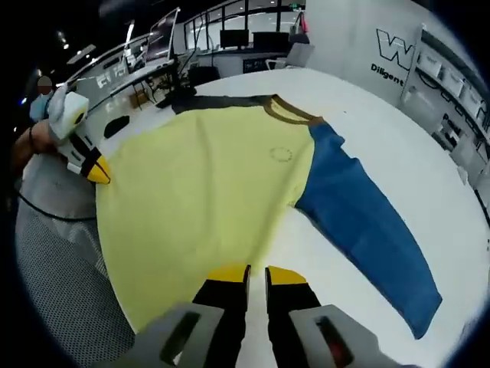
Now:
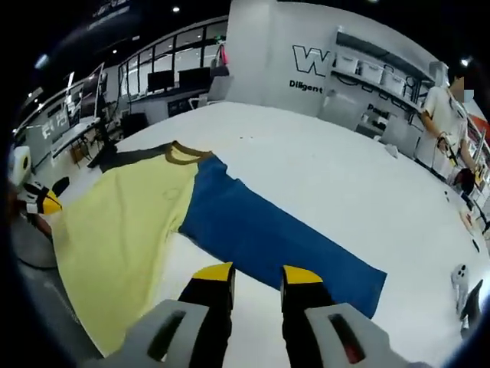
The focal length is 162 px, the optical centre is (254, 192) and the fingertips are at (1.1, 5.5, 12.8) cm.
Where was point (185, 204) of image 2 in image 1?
[305, 173]
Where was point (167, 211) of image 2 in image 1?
[279, 177]
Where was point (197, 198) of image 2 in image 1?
[317, 169]
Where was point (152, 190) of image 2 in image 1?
[254, 144]
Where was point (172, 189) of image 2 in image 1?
[280, 149]
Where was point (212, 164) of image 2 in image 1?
[328, 132]
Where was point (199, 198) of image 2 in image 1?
[318, 171]
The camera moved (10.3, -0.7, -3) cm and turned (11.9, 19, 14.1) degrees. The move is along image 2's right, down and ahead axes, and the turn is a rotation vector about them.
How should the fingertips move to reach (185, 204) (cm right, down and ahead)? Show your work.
Match in image 1: (305, 173)
Lens distortion: too large to triangulate
Depth by eye ≈ 24.3 cm
Right of the camera ≈ -11.0 cm
Down from the camera ≈ 2.0 cm
Offset = (right, down, depth) - fingertips = (-11.0, 2.0, 24.3) - (1.1, 5.5, 12.8) = (-12.1, -3.5, 11.5) cm
Would closing now pinch that exact spot? no
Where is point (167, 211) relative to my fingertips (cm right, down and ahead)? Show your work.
Match in image 1: (279, 177)
Lens distortion: too large to triangulate
Depth by eye ≈ 23.2 cm
Right of the camera ≈ -14.0 cm
Down from the camera ≈ 3.2 cm
Offset = (right, down, depth) - fingertips = (-14.0, 3.2, 23.2) - (1.1, 5.5, 12.8) = (-15.1, -2.3, 10.4) cm
Would closing now pinch that exact spot? no
